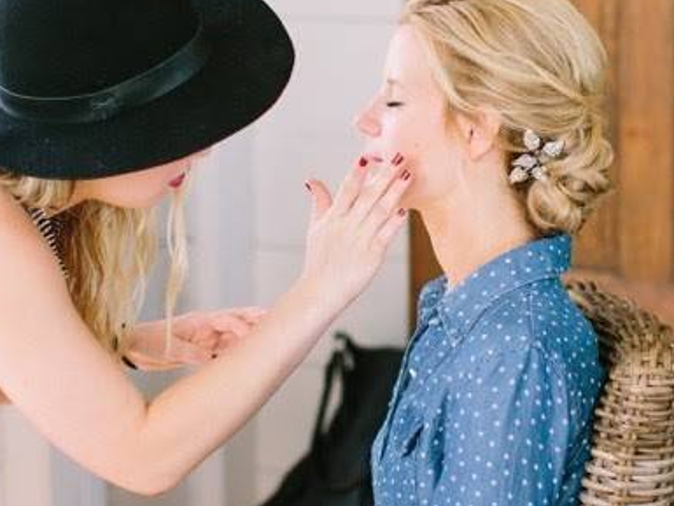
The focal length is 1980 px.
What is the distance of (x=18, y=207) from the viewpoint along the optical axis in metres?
1.93

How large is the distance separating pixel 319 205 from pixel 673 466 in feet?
1.42

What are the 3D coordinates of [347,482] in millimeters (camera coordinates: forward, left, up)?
(3184, -17, -367)

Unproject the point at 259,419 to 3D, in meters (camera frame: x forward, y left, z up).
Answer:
(3.64, 0.14, -0.30)

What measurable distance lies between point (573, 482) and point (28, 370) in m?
0.54

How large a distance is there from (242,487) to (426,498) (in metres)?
1.74

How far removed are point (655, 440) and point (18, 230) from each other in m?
0.65

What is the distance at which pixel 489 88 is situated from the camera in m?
2.02

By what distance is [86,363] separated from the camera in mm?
1893

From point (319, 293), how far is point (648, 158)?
139cm

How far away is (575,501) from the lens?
1.95 metres

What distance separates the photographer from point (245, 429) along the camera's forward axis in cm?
362

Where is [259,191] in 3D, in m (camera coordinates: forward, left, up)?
(3.57, 0.14, 0.11)

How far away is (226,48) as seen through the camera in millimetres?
2025

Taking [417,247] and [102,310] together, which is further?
[417,247]

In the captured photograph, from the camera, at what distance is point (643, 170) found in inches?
125

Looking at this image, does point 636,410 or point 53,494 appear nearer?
point 636,410

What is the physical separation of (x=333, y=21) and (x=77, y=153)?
5.22 ft

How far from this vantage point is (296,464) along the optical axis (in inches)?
128

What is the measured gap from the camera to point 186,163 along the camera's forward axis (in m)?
2.00
